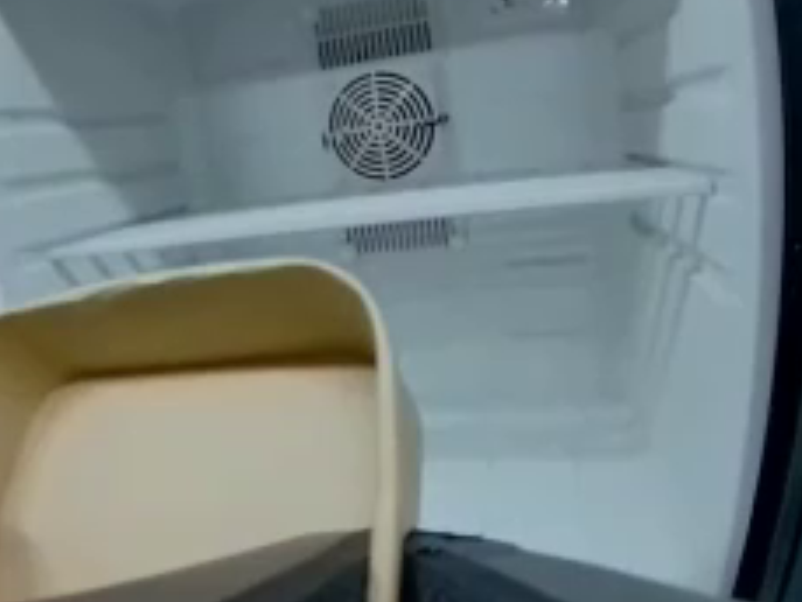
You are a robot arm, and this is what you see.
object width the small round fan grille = 0.084 meters
